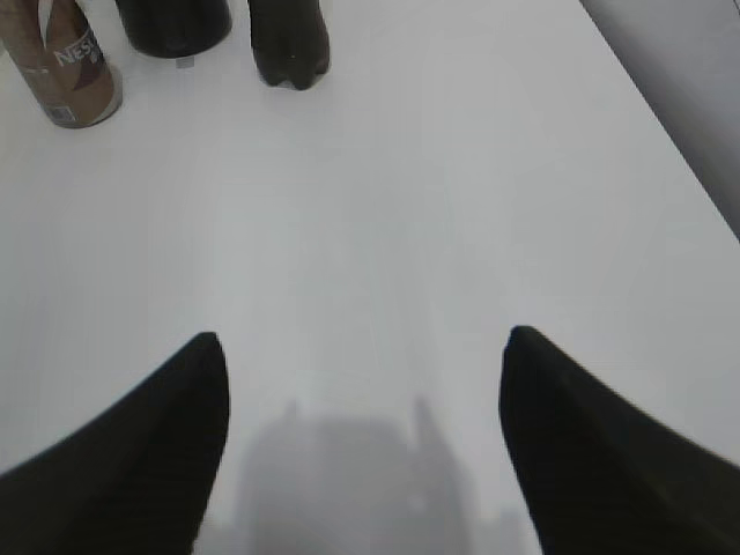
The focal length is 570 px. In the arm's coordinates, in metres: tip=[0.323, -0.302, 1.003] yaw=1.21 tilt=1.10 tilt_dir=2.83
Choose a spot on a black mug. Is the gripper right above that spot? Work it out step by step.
Black mug: at (163, 28)
Where the gripper would land: (396, 545)
Offset right in the image ≈ -0.162 m
Offset up in the image ≈ 0.360 m
Image right, in the arm's axes = (cos(yaw), sin(yaw)) = (cos(1.21), sin(1.21)) = (0.353, 0.936)
Image up, in the arm's axes = (-sin(yaw), cos(yaw)) = (-0.936, 0.353)
Move = offset right · image right + offset up · image up = -0.162 · (0.353, 0.936) + 0.360 · (-0.936, 0.353) = (-0.394, -0.025) m
Goal = tip + move = (0.323, -0.302) + (-0.394, -0.025) = (-0.071, -0.327) m
Distance to move = √((-0.394)² + (-0.025)²) = 0.395 m
Lined up (within 0.02 m)? 0.395 ≥ 0.02, so no
